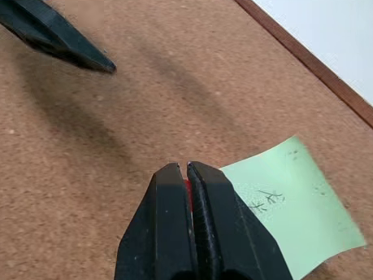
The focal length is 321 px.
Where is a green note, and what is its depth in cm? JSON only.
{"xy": [292, 206], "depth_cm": 14.3}
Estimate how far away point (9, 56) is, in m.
0.219
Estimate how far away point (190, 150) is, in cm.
19.2
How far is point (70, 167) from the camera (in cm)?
17.3
